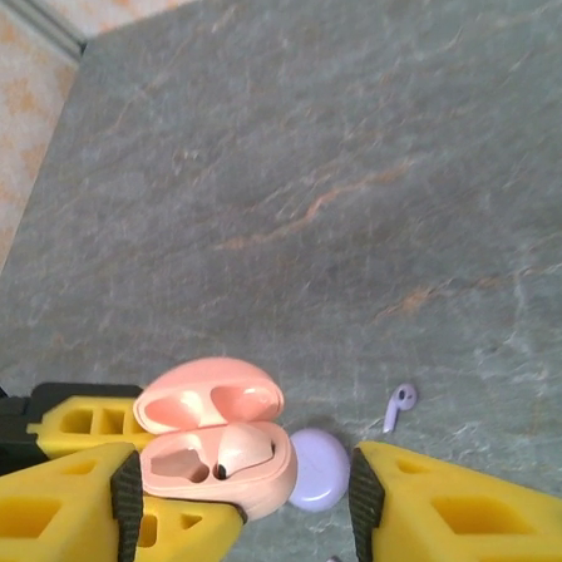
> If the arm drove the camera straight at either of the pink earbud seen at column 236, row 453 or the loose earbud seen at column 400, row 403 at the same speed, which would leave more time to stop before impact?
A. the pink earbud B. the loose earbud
B. the loose earbud
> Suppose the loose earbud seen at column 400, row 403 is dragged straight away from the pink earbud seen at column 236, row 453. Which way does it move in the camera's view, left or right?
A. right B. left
A. right
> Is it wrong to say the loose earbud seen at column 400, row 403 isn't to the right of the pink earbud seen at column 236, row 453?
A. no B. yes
B. yes
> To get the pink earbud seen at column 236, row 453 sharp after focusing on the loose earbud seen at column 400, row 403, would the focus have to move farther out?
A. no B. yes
A. no
